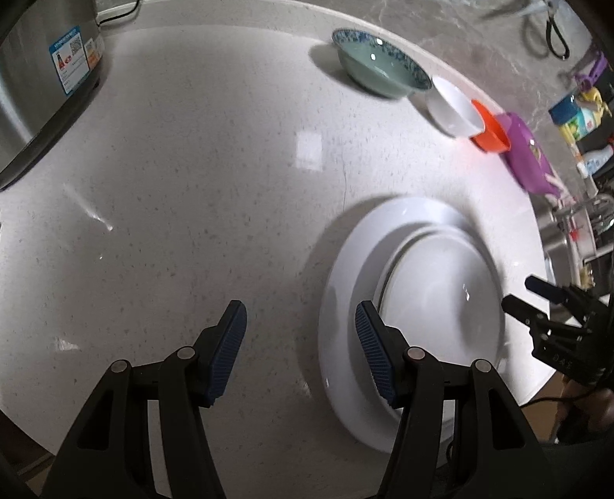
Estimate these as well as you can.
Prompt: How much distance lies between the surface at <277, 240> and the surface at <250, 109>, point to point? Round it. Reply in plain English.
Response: The surface at <277, 240> and the surface at <250, 109> are 5 inches apart.

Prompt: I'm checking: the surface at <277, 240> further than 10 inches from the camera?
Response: no

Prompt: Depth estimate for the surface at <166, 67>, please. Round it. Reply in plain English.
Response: From the viewpoint of this photo, the surface at <166, 67> is 7 inches away.

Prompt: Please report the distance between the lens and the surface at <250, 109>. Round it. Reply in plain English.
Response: Relative to the camera, the surface at <250, 109> sits at a depth of 7 inches.

